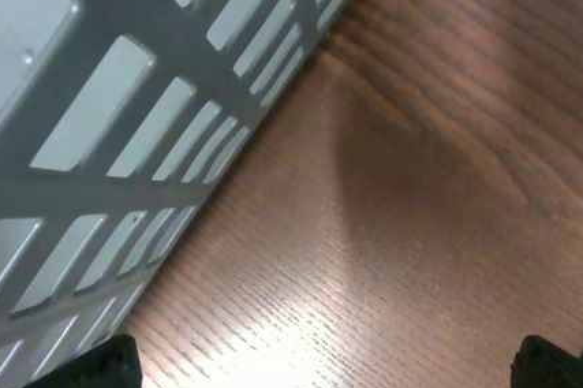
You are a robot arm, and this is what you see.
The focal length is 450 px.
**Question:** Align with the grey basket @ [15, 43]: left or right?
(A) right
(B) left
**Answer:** B

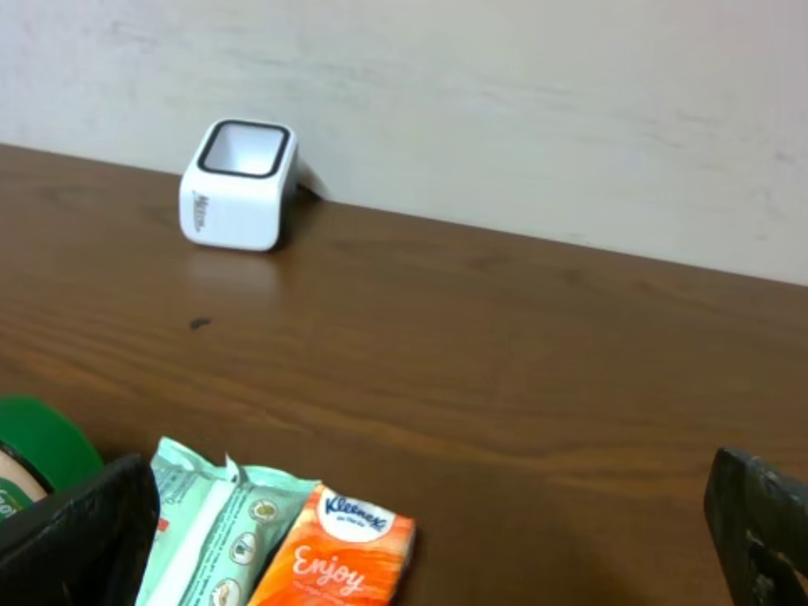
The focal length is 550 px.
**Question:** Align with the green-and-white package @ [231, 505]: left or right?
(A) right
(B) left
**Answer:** B

